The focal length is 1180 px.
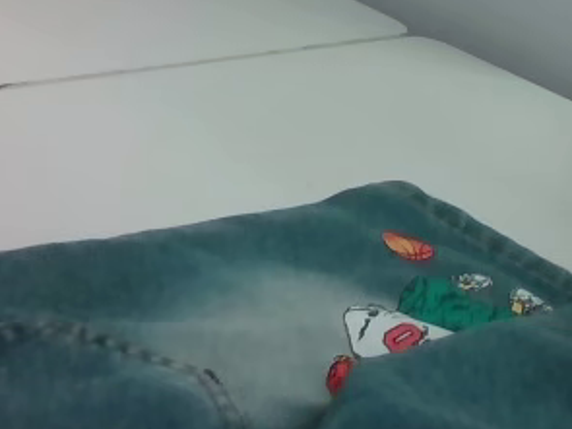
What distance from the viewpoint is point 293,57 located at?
0.818m

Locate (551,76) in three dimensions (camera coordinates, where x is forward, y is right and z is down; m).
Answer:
(0.990, 0.226, -0.117)

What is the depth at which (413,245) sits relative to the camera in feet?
1.870

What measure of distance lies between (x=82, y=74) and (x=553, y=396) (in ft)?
1.101

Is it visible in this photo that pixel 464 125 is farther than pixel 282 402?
Yes

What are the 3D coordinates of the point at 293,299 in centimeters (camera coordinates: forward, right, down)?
(48.8, 0.3, 3.5)

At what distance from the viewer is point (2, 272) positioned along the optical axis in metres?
0.431

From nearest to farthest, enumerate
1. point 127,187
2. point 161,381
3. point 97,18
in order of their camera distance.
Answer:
1. point 161,381
2. point 127,187
3. point 97,18

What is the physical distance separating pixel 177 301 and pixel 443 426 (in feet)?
0.379

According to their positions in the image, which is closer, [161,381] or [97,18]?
[161,381]

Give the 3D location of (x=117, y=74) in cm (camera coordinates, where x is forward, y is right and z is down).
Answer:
(68.0, -9.6, -8.0)

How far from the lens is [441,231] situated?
59.8 centimetres

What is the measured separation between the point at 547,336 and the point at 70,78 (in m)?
0.308

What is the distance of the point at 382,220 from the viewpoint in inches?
23.11

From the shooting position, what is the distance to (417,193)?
632 millimetres

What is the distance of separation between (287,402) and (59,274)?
3.83 inches

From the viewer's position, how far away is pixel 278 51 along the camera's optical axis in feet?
2.692

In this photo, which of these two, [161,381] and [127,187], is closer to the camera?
[161,381]

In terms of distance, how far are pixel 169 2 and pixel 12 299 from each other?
1.515 feet

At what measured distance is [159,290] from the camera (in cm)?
45.9

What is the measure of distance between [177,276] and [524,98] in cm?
50.0

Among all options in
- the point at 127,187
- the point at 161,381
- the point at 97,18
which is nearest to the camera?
the point at 161,381

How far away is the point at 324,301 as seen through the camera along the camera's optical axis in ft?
1.621
